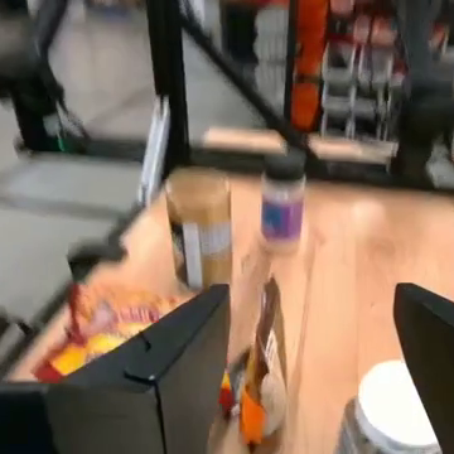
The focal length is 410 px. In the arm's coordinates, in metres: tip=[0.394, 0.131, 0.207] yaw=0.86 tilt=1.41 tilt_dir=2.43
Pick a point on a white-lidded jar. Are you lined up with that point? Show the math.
White-lidded jar: at (390, 406)
Going straight down, the gripper lands: below the image
Gap right in the image ~ 0.047 m
Gap up in the image ~ 0.042 m
Image right, in the arm's axes = (cos(yaw), sin(yaw)) = (cos(0.86), sin(0.86)) = (0.652, 0.758)
Image up, in the arm's axes = (-sin(yaw), cos(yaw)) = (-0.758, 0.652)
Move = gap right * image right + gap up * image up = 0.047 * (0.652, 0.758) + 0.042 * (-0.758, 0.652) = (-0.001, 0.063) m
Goal = tip + move = (0.394, 0.131) + (-0.001, 0.063) = (0.393, 0.194) m
Length of the move = sqrt((-0.001)**2 + 0.063**2) = 0.063 m
Lined up (within 0.02 m)? 0.063 >= 0.02, so no
